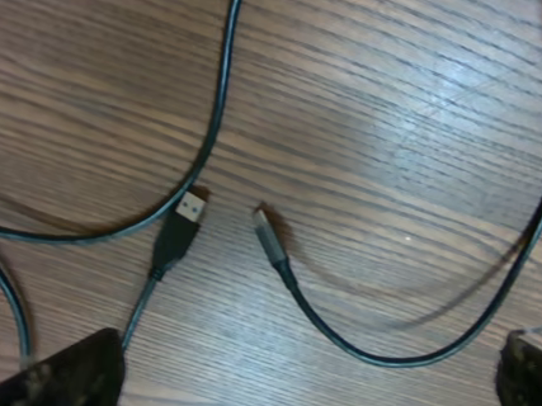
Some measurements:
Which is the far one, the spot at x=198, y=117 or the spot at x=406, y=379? The spot at x=406, y=379.
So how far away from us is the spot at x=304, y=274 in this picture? 229 mm.
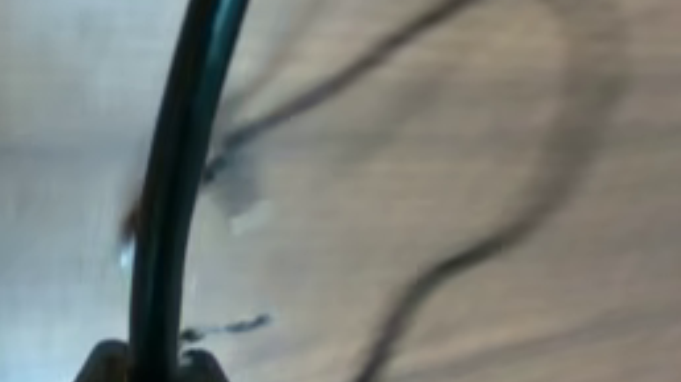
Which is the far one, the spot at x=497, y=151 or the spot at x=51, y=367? The spot at x=497, y=151.
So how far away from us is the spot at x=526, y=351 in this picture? 400 mm.
